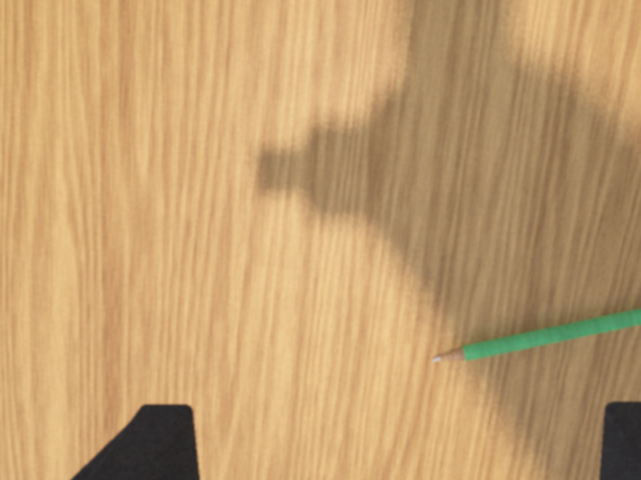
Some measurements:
I need the actual distance from the pen seen at (558, 334) to the point at (144, 199), not the on-screen one. (in centimeters) Number only. Answer: 23.0
Tell me the distance between the camera and the pen seen at (558, 334). (in centimeters) Number only. Answer: 35.3
For this image, is the point at (429, 342) less than 19 centimetres away from the camera? Yes or no? Answer: No
depth of the point at (226, 144)
(in centimeters) Number only. Answer: 35.8
